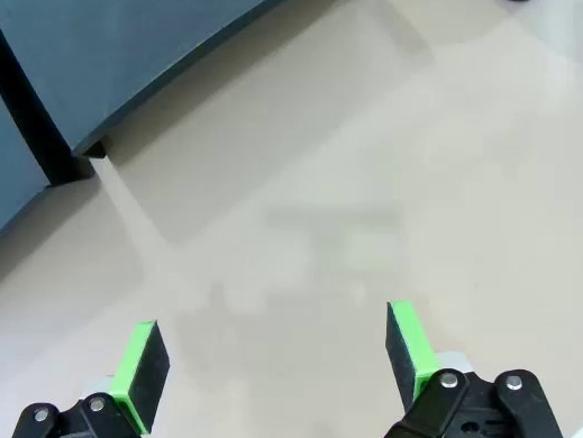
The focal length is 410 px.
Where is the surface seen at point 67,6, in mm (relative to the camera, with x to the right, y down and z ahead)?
(-129, -124, 189)

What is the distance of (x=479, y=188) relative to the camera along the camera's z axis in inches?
9.38

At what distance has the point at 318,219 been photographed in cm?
24.7

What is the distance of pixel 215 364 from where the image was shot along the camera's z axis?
247 millimetres

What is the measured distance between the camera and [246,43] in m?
0.260

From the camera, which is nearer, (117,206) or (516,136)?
(516,136)

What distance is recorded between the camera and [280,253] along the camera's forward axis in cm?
24.8

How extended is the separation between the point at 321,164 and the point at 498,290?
13.8cm

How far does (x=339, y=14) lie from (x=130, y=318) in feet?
0.825

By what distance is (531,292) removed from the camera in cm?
23.0

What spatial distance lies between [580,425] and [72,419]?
12.38 inches

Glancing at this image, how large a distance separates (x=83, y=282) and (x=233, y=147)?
0.142 metres

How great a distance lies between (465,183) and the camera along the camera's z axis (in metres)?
0.239

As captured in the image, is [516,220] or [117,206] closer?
[516,220]

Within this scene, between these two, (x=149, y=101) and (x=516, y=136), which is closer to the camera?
(x=516, y=136)

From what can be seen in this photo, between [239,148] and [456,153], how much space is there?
13.8cm

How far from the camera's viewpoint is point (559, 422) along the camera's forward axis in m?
0.219

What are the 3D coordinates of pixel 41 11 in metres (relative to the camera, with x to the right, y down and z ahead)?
(-0.148, -0.124, 0.188)

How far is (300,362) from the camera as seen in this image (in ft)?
0.795

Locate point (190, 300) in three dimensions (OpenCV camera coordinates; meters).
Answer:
(-0.064, 0.052, 0.252)

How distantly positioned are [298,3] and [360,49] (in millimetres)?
56
